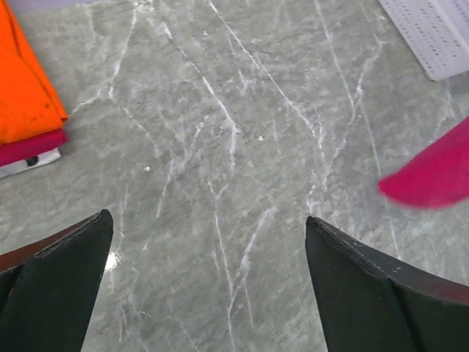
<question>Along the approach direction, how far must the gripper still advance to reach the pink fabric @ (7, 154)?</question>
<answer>16.7 centimeters along the approach axis.</answer>
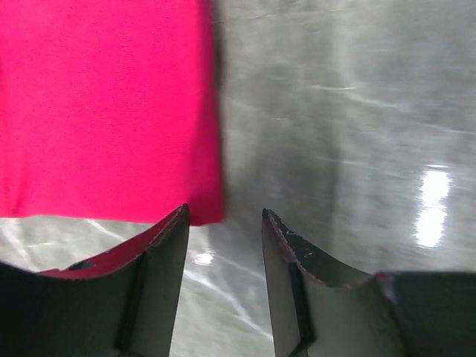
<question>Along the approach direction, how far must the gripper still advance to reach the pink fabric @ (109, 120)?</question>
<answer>5.3 centimeters along the approach axis.</answer>
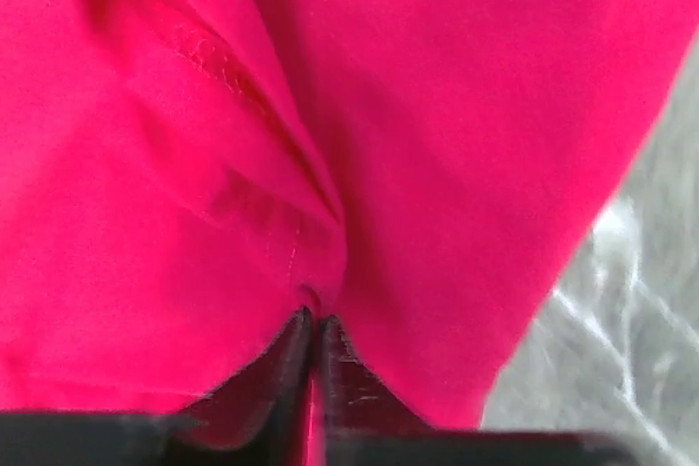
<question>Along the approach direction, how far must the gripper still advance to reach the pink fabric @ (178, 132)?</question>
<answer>4.0 centimeters along the approach axis.</answer>
